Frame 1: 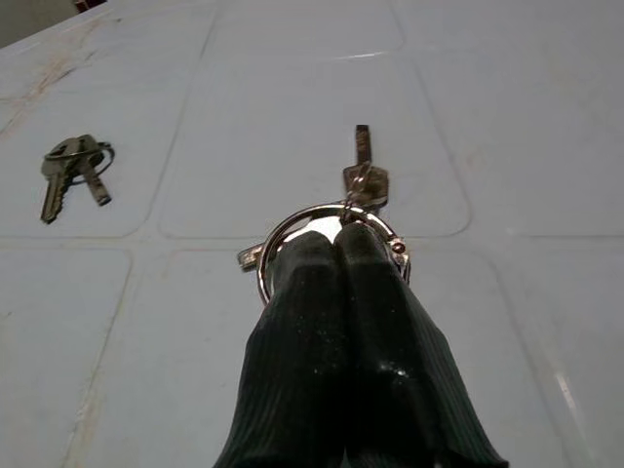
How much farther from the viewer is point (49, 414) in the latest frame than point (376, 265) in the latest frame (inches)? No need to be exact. around 1 in
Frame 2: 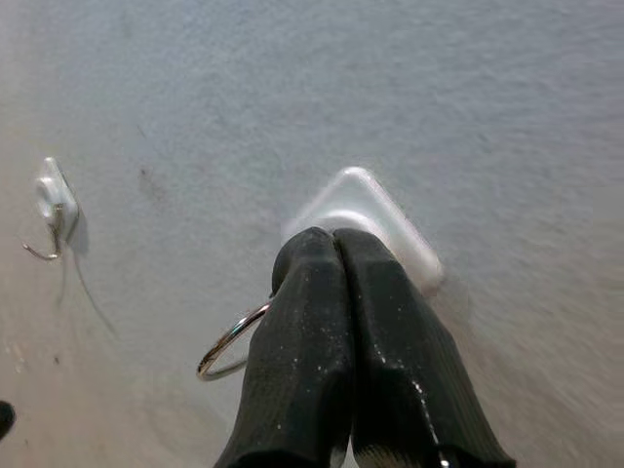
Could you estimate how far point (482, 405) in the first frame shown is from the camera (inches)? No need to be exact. around 3 in
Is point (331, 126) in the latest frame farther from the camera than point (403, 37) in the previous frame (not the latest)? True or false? false
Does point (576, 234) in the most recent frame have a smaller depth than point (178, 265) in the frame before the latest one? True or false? true
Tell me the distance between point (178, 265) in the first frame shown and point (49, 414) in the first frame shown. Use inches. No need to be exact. around 2 in
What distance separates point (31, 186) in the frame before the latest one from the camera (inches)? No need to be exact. around 7 in
